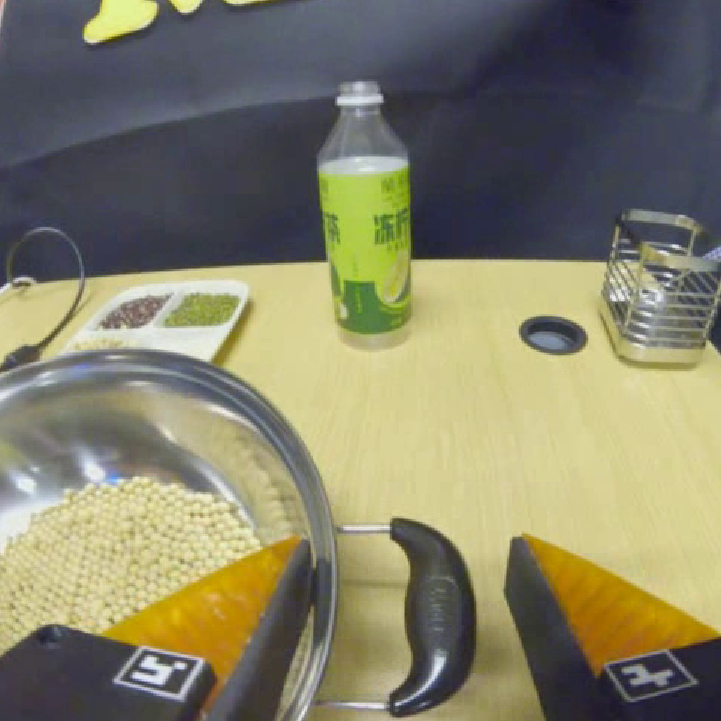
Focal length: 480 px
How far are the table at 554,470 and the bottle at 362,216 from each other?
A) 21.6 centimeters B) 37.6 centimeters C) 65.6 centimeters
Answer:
A
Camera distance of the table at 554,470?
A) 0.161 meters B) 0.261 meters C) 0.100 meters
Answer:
B
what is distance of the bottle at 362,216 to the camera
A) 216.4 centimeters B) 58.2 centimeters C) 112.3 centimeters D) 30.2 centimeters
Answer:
D
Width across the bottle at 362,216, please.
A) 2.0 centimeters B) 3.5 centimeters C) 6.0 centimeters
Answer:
C
